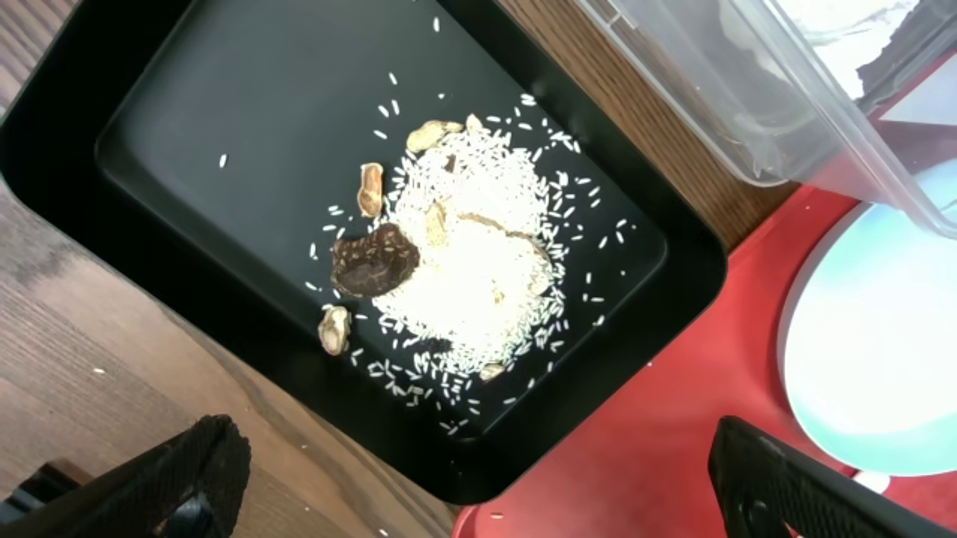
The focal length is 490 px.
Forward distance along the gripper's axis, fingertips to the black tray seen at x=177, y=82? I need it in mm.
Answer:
165 mm
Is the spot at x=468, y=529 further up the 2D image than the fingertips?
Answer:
no
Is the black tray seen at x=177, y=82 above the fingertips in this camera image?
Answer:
yes
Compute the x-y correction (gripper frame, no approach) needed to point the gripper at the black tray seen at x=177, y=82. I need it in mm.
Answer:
138 mm to the left, 53 mm up
